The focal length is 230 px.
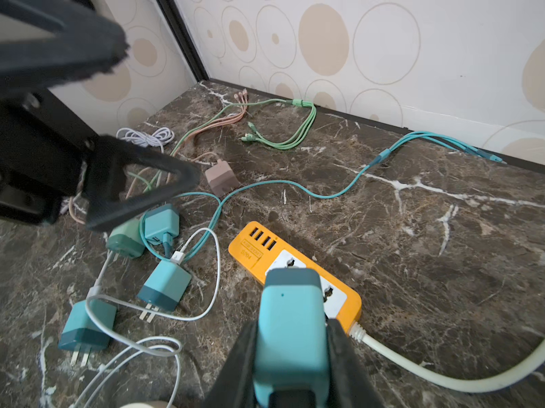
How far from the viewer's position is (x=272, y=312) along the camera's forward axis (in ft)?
0.295

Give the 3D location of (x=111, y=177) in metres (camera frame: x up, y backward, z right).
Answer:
(0.018, -0.171, -0.112)

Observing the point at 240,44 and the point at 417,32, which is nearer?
the point at 417,32

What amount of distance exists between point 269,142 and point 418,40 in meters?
0.262

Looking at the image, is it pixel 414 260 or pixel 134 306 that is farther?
pixel 134 306

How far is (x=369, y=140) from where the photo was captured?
1.182 ft

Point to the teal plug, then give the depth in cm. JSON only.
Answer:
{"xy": [289, 300], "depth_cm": 9.4}

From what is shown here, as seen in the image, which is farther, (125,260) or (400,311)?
(125,260)

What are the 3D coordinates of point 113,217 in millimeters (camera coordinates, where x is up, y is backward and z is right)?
(-8, -164, -106)

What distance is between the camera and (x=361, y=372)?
0.208 ft

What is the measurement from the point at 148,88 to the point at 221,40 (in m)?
0.240

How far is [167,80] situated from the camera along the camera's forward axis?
674 mm

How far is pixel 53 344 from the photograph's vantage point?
31.3 cm

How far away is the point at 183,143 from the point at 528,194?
55.4 centimetres

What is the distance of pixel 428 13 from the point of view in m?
0.269

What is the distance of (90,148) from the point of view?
0.554 ft

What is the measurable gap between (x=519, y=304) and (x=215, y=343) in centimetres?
30.0

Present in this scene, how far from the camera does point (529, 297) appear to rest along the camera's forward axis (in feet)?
0.629
